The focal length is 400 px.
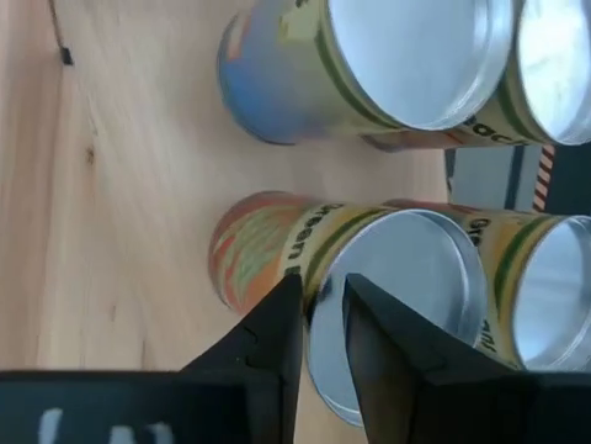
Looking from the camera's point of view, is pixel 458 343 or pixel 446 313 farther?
pixel 446 313

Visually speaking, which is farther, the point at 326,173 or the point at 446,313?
the point at 326,173

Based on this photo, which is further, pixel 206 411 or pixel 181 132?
pixel 181 132

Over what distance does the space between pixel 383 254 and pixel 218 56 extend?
114 millimetres

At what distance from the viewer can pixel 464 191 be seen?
1560 mm

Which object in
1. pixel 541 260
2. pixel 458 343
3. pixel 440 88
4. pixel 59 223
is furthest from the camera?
pixel 59 223

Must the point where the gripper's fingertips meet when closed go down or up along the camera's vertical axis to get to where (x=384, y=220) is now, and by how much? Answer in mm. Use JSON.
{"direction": "up", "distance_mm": 20}

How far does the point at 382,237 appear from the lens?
0.118m

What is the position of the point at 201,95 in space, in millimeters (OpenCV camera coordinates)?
(-41, -55, 175)

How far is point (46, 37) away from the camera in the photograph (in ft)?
0.870

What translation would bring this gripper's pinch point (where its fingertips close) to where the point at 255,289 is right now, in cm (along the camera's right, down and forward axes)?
(-2.2, 0.3, 2.9)

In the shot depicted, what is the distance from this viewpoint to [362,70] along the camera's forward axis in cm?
10.5

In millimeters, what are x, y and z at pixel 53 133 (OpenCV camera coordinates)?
(-167, -61, 273)

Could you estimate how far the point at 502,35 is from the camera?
0.124 m

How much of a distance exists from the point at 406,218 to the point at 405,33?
52 millimetres

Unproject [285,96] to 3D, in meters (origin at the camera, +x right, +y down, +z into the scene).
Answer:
(-0.004, -0.042, 0.137)

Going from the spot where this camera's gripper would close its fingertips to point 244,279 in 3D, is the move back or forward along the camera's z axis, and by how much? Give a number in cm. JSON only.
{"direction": "forward", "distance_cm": 3.8}

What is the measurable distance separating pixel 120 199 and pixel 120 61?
0.056 meters

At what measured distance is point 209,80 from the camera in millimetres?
175

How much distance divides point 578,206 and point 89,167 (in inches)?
85.51

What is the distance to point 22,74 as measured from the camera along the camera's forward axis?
10.28 inches

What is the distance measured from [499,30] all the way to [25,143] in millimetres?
283

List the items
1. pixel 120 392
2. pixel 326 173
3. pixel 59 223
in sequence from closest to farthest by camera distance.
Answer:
pixel 120 392
pixel 326 173
pixel 59 223

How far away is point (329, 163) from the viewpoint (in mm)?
211

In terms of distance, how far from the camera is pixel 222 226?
18.3 cm

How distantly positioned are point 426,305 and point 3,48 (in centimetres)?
29.8

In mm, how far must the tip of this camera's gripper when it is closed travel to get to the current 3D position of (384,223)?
27
